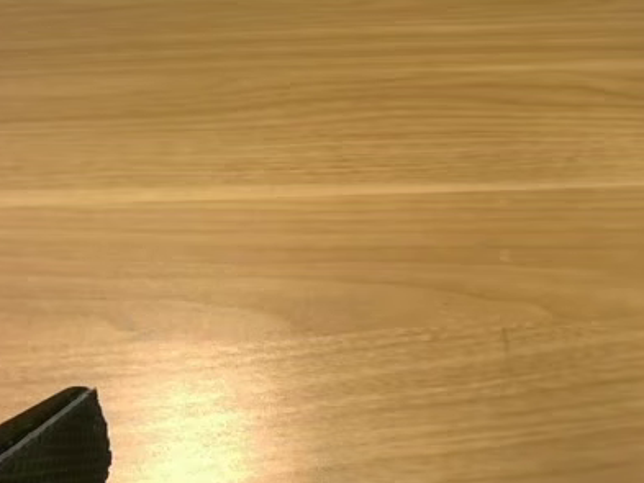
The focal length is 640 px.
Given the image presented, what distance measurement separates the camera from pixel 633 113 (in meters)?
0.340

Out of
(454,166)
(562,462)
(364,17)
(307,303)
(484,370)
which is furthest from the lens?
(364,17)

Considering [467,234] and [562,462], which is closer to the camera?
[562,462]

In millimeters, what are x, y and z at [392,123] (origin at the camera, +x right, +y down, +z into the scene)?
(38, -64, 343)

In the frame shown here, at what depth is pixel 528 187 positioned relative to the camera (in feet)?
0.994

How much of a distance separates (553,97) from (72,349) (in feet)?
0.906

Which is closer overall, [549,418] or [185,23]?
[549,418]

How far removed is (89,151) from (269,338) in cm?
15.2

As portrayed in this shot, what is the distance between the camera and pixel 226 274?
0.906 feet

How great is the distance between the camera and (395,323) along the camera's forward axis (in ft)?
0.831

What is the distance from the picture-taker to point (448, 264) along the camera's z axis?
0.894ft

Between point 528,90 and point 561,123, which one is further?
point 528,90

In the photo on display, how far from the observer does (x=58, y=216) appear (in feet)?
1.000

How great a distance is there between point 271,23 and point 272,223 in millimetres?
186

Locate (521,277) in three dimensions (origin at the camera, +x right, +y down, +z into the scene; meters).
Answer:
(0.085, 0.015, 0.265)

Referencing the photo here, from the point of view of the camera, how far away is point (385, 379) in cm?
23.7

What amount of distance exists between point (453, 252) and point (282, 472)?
0.381 feet

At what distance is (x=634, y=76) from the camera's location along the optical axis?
0.367 metres

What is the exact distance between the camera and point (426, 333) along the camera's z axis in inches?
9.81

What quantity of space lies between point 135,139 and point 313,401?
0.180 metres

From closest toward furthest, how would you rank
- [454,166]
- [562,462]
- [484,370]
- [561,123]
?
1. [562,462]
2. [484,370]
3. [454,166]
4. [561,123]

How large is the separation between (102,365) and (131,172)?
11.0 centimetres

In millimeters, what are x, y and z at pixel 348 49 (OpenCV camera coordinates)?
(17, -120, 396)
